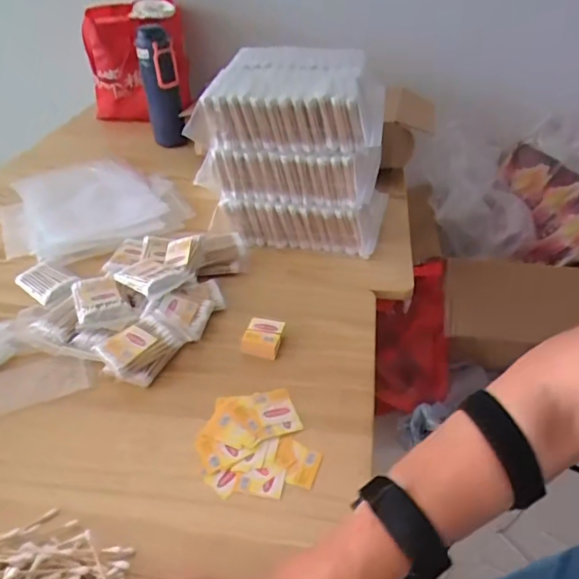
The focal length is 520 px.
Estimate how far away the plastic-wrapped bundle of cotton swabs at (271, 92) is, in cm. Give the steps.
Edges: (199, 99), (385, 100)
Actual span ≈ 25.7 cm
Apparent span = √((385 − 199)² + (100 − 99)²) = 186 px
Distance = focal length × actual span / apparent span = 520 × 25.7 / 186 = 71.8 cm
